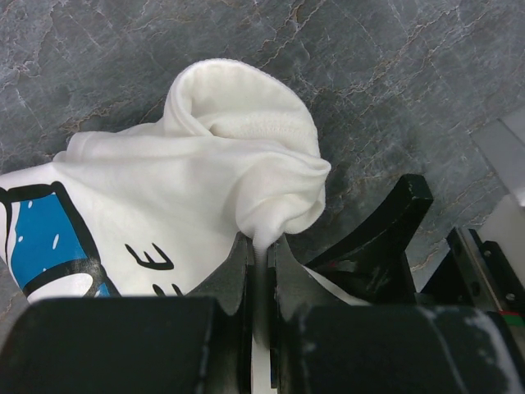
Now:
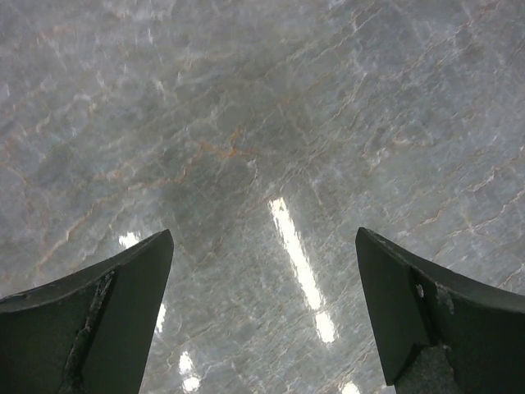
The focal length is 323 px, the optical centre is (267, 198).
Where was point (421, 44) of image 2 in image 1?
[402, 30]
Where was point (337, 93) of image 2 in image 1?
hidden
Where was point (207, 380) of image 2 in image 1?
out of view
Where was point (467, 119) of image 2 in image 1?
[476, 129]
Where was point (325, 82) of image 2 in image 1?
hidden
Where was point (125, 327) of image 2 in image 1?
on the gripper
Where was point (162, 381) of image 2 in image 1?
out of view
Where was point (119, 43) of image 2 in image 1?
out of view
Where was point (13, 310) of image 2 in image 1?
on the gripper
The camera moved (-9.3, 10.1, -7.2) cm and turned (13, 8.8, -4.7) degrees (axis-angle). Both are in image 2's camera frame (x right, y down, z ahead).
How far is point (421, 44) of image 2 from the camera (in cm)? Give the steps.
Same point in image 1: (402, 30)
Lens distortion: small
Corrected for the turn = (402, 30) rotated by (-13, -8.8, 4.7) degrees = (347, 128)
Parallax in y = 128 - 44 = 84 px
Pixels from centre = 128 - 198 = -70 px
Depth = (focal length * move down - pixels from centre * move ahead) / parallax = (323 * 10.1 - (-70) * (-7.2)) / 84 = (3262.3 - 504) / 84 = 2758.3 / 84 = 32.8 cm
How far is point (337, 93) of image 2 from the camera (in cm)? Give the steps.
Same point in image 1: hidden, so can't triangulate
Depth by eye ~ 30.6 cm
